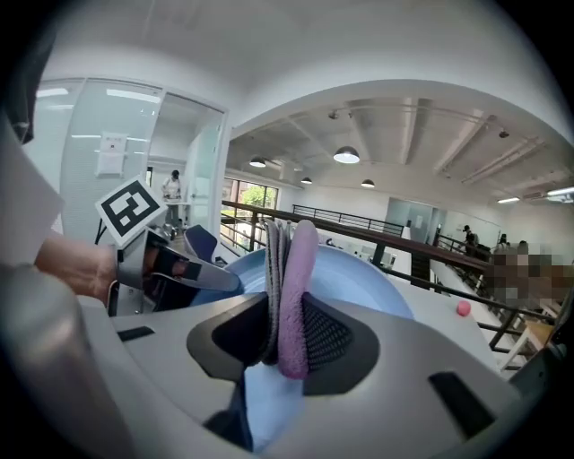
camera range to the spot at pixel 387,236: 77.3 cm
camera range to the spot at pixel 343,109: 226.6 cm
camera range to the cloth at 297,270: 10.1 cm
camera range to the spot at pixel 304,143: 482.1 cm
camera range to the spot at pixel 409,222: 471.0 cm
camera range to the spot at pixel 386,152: 414.9 cm
